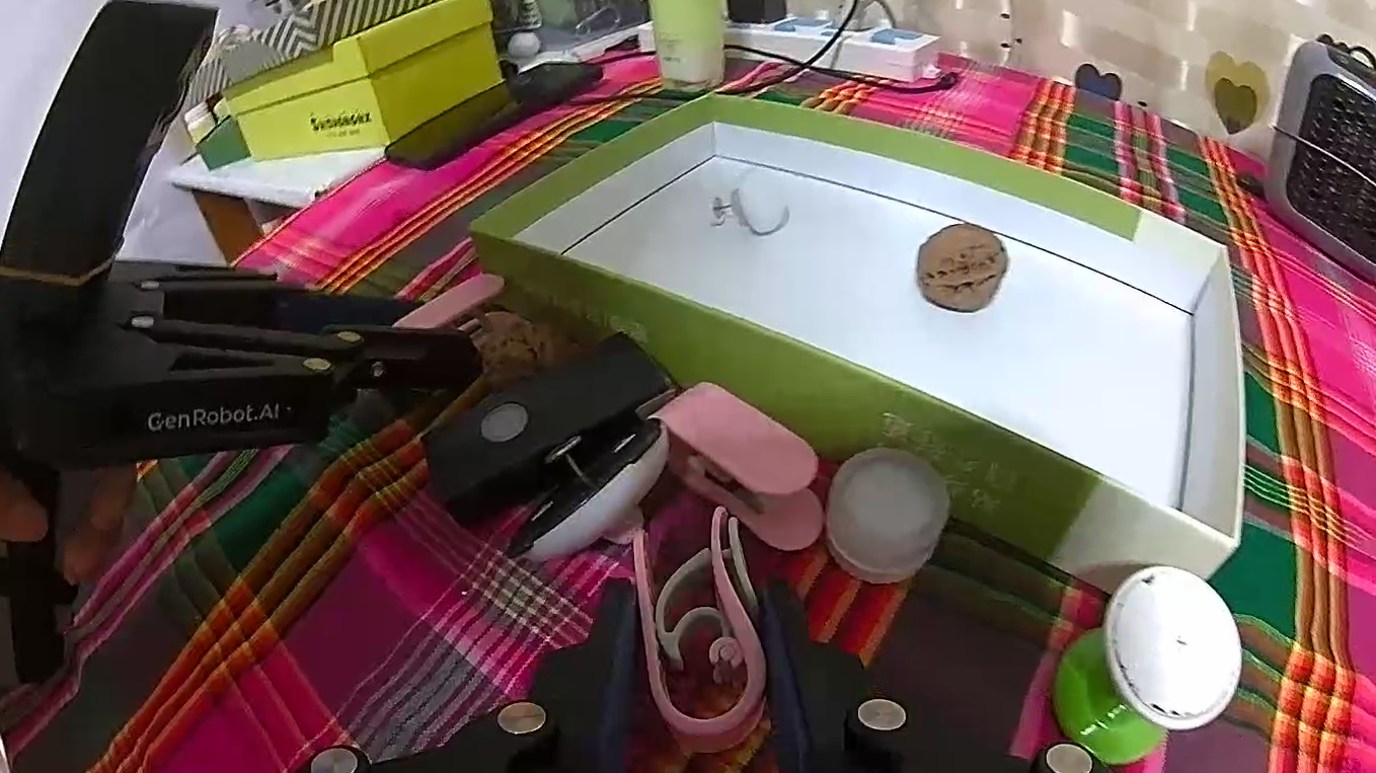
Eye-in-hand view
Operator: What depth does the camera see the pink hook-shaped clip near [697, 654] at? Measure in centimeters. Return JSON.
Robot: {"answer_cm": 12.3}
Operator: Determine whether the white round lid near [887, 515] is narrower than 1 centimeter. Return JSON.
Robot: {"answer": false}
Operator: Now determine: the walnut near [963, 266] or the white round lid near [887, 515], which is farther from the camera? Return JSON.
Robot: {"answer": "walnut"}
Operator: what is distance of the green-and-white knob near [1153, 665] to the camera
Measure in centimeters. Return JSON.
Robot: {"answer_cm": 8.5}
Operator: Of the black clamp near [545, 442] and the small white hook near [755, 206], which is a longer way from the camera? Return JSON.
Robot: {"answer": "small white hook"}
